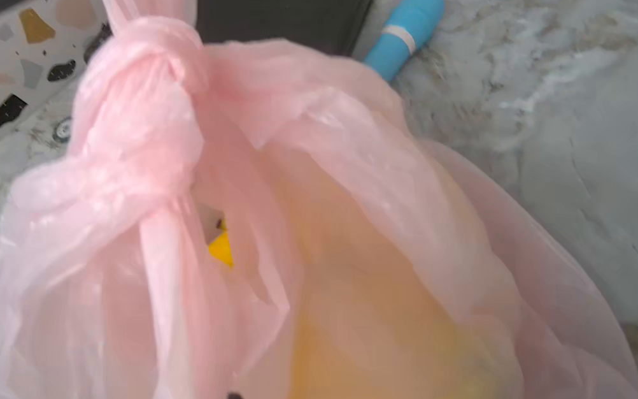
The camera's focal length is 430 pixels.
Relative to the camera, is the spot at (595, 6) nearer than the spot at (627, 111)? nope
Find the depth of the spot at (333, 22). Roughly 422 millimetres.
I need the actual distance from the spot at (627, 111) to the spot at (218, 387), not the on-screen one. Close to 426 millimetres.
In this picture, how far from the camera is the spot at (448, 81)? Its depth is about 445 millimetres.
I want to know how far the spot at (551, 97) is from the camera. 423 millimetres or so.
